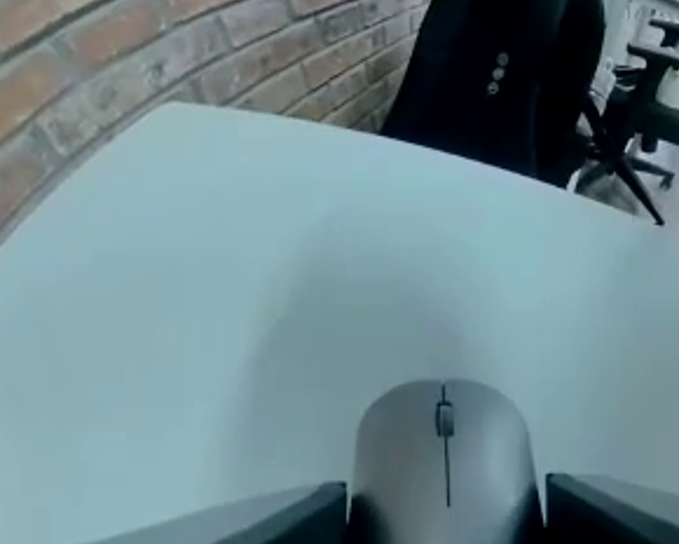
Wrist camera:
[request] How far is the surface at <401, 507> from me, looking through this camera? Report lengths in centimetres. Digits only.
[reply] 7.3
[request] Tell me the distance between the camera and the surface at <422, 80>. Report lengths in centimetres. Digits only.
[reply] 58.8
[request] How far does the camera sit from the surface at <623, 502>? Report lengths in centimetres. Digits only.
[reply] 4.7
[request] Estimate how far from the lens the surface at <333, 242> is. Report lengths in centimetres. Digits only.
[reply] 21.0
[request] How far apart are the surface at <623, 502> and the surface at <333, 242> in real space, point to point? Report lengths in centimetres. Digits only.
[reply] 18.5
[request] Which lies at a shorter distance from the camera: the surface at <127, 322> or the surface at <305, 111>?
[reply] surface at <127, 322>
